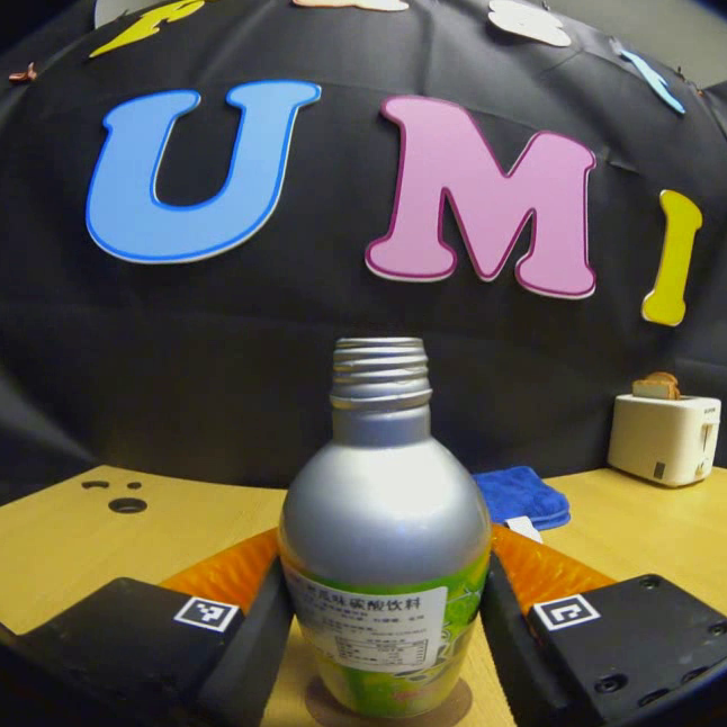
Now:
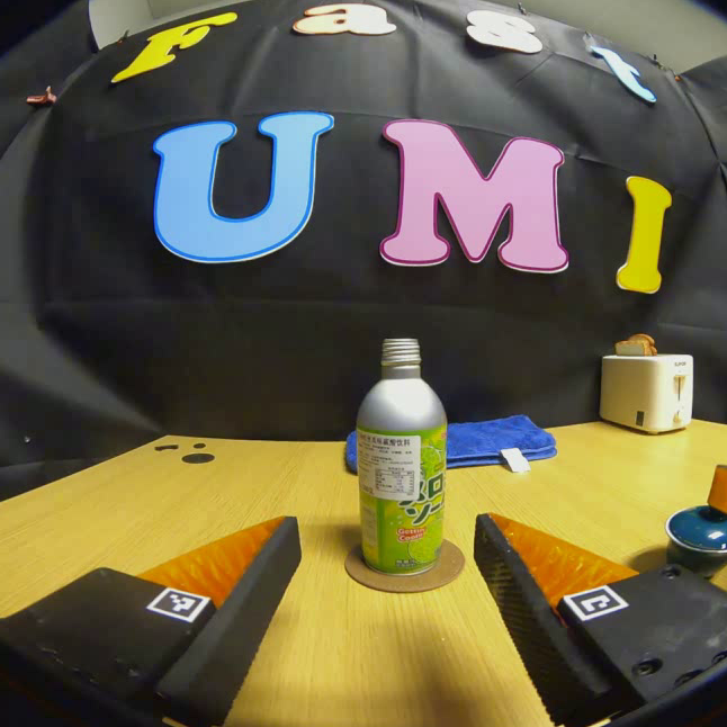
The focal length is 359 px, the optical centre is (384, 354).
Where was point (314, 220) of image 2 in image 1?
[281, 211]
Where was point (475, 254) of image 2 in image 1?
[487, 270]
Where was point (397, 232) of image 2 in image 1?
[390, 234]
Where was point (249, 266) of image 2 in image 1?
[193, 269]
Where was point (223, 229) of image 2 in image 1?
[164, 218]
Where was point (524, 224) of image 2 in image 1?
[548, 236]
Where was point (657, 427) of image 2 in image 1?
[678, 480]
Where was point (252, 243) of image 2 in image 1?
[198, 239]
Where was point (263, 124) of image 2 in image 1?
[234, 93]
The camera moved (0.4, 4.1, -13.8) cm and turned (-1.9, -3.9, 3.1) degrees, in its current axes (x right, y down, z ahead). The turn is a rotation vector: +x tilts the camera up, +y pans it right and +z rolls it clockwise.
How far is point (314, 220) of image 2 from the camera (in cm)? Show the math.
Same point in image 1: (281, 211)
Lens distortion: too large to triangulate
Depth: about 52.2 cm
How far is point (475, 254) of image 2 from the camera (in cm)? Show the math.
Same point in image 1: (487, 270)
Lens distortion: too large to triangulate
Depth: about 56.4 cm
